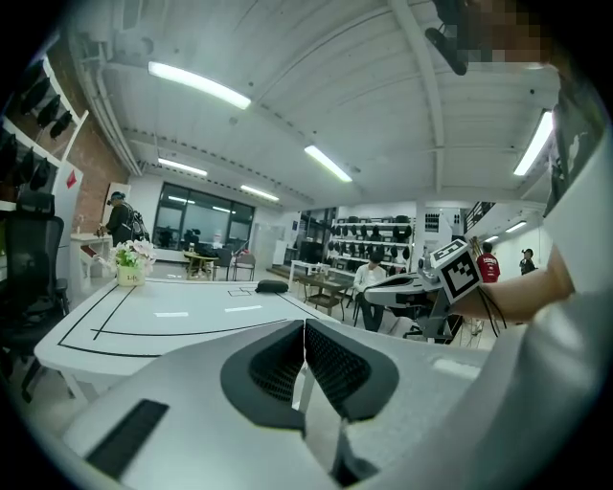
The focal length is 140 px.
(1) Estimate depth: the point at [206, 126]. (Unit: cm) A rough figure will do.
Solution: approx. 181 cm
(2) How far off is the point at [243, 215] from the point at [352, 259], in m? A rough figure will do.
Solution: approx. 3.97 m
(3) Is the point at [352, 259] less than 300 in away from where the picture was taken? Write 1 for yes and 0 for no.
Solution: 1
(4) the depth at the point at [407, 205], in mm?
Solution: approx. 3928 mm
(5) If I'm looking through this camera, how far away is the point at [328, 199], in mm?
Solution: approx. 4615 mm
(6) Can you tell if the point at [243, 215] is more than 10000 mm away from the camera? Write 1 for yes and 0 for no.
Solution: 0
